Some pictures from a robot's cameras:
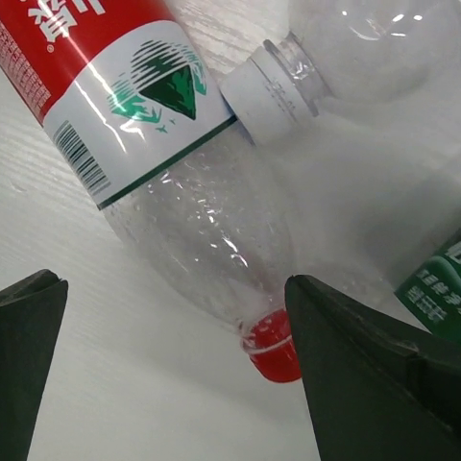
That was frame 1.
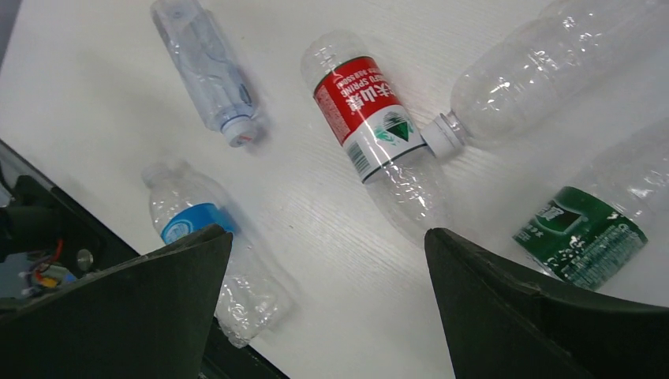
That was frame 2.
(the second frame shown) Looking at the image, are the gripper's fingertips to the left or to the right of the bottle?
right
